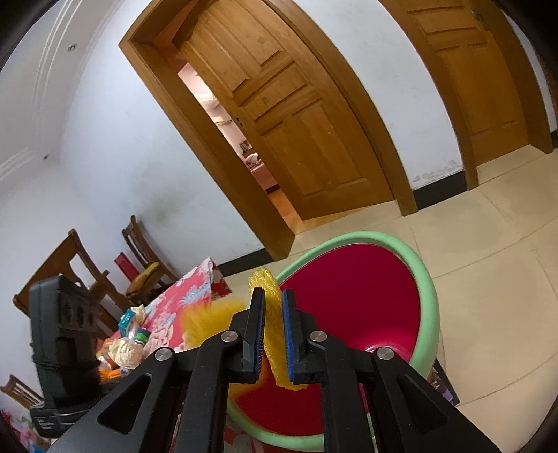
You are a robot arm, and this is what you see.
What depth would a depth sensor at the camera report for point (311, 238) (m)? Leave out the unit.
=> 1.47
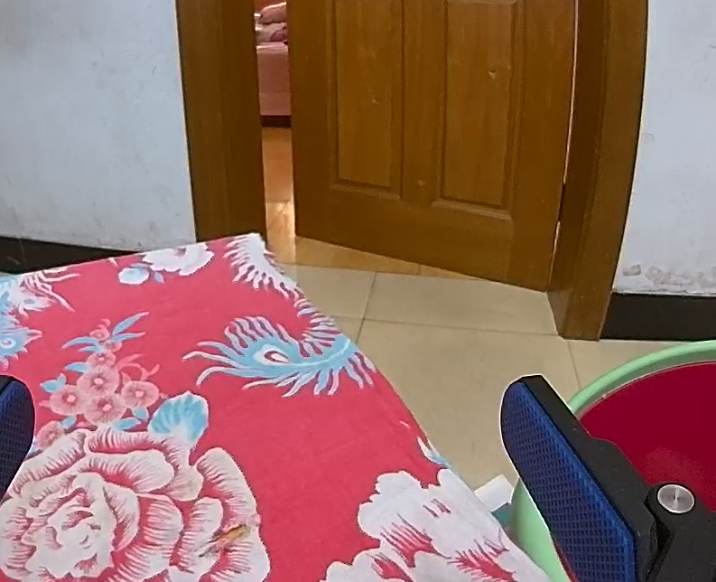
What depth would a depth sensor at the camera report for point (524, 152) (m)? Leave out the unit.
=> 1.32
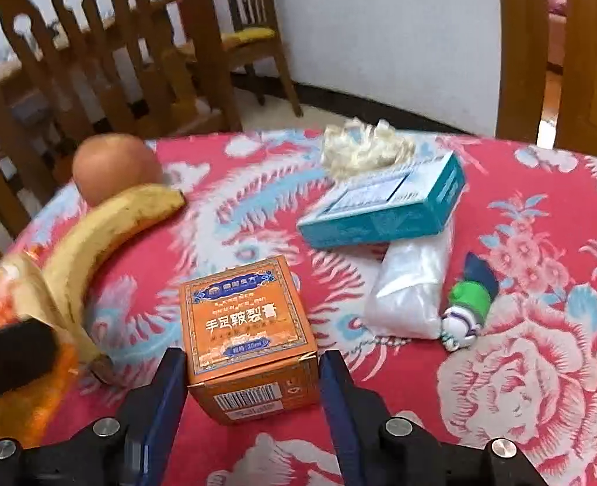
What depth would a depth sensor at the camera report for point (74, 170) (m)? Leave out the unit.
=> 0.25
